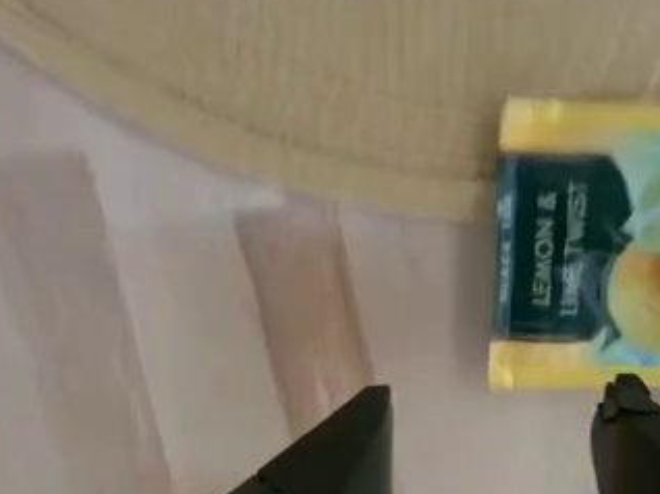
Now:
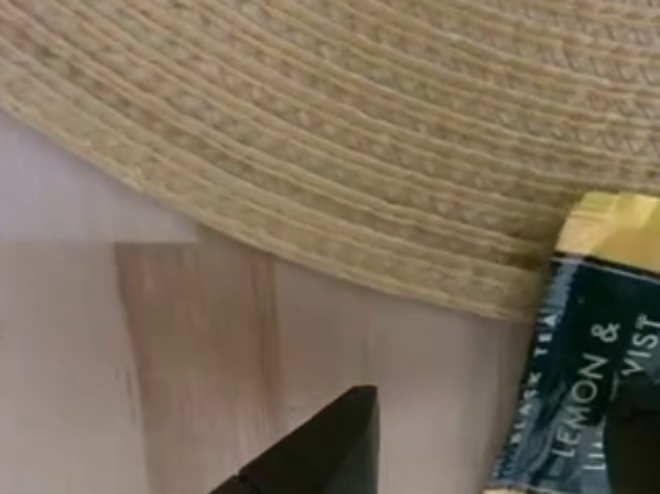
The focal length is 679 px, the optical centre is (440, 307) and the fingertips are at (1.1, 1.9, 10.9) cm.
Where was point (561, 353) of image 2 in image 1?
[521, 225]
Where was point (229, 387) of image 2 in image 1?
[320, 306]
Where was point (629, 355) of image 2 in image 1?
[570, 215]
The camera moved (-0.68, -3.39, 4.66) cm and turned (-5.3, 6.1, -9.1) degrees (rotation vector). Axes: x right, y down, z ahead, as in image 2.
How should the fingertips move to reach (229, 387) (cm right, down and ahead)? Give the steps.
Match in image 1: (320, 306)
Lens distortion: small
Without the rotation = (320, 306) rotated by (5.3, -6.1, 9.1) degrees = (250, 217)
Disparity in y = 217 - 387 = -170 px
Pixels from centre = 217 - 307 = -90 px
Depth = (focal length · move down - pixels from centre · move ahead) / disparity = (679 · (-3.39) - (-90) · 4.66) / (-170) = (-2301.81 - (-419.4)) / (-170) = -1882.41 / (-170) = 11.1 cm
Right of the camera = (x - centre x) · depth / focal length = (229 - 440) · 11.1 / 679 = -3.4 cm
Down from the camera = (y - centre y) · depth / focal length = (387 - 307) · 11.1 / 679 = 1.3 cm
From the fingertips = (right, down, depth) - fingertips = (-3.4, 1.3, 11.1) - (1.1, 1.9, 10.9) = (-4.5, -0.6, 0.2) cm
If I closed now, would that point be between the fingertips? maybe
